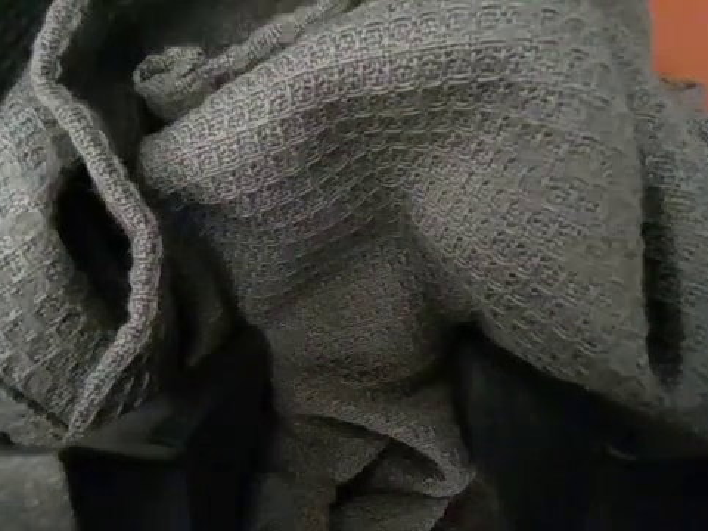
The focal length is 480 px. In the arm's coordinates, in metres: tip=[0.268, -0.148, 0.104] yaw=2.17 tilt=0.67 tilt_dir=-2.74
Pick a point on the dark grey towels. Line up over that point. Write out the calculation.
Dark grey towels: at (394, 221)
Where the gripper would land: (353, 353)
Offset right in the picture: about -0.001 m
Offset up in the picture: about 0.016 m
Picture right, in the arm's axes = (cos(yaw), sin(yaw)) = (cos(2.17), sin(2.17)) = (-0.564, 0.826)
Picture up, in the arm's axes = (-sin(yaw), cos(yaw)) = (-0.826, -0.564)
Move = offset right * picture right + offset up * picture up = -0.001 * (-0.564, 0.826) + 0.016 * (-0.826, -0.564) = (-0.013, -0.010) m
Target = tip + move = (0.268, -0.148) + (-0.013, -0.010) = (0.255, -0.158) m
Distance to move = sqrt((-0.013)^2 + (-0.010)^2) = 0.016 m
Lined up already (within 0.02 m)? 0.016 < 0.02, so yes
